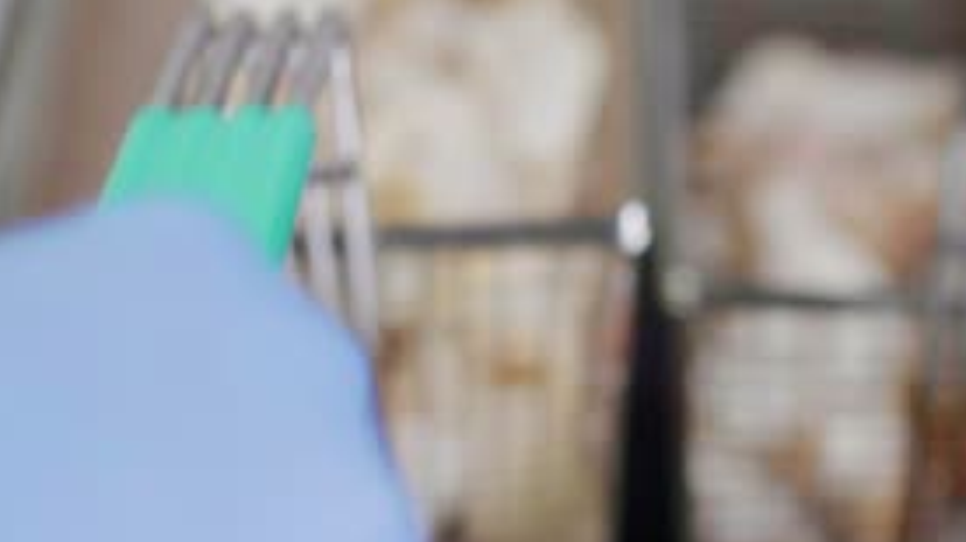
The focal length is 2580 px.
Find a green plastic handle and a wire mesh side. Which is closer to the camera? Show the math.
Green plastic handle: pixel (222, 166), depth ≈ 54.7 cm
Wire mesh side: pixel (792, 515), depth ≈ 76.1 cm
Comparison: 54.7 < 76.1
Closer: green plastic handle
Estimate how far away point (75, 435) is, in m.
0.486
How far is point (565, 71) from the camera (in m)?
0.770
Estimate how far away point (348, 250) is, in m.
0.655
